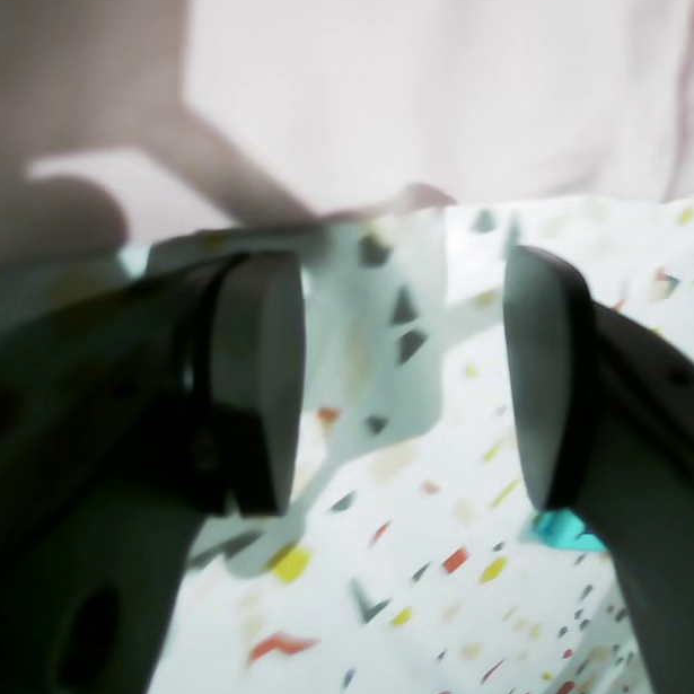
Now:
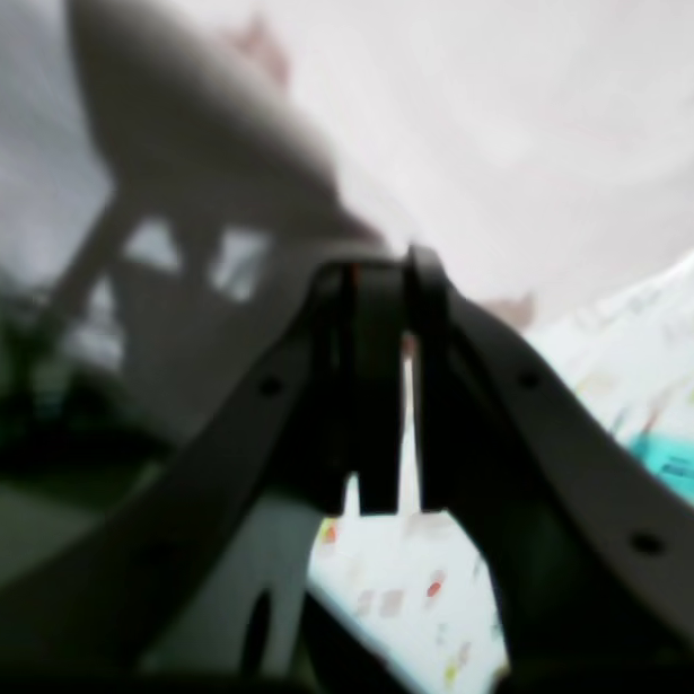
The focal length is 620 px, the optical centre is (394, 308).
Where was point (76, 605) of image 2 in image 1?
on the gripper
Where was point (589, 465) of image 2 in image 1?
on the gripper
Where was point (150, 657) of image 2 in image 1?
on the gripper
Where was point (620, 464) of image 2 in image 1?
on the gripper
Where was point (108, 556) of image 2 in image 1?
on the gripper
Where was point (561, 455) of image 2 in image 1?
on the gripper
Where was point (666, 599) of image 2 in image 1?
on the gripper
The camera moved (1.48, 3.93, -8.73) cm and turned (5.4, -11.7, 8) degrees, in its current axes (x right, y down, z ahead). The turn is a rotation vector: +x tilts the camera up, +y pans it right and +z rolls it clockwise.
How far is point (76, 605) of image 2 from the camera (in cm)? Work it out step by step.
In image 1: it moves with the camera, so can't triangulate
Depth ≈ 5.2 cm
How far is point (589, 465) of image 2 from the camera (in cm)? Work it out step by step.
In image 1: it moves with the camera, so can't triangulate
Depth ≈ 6.7 cm
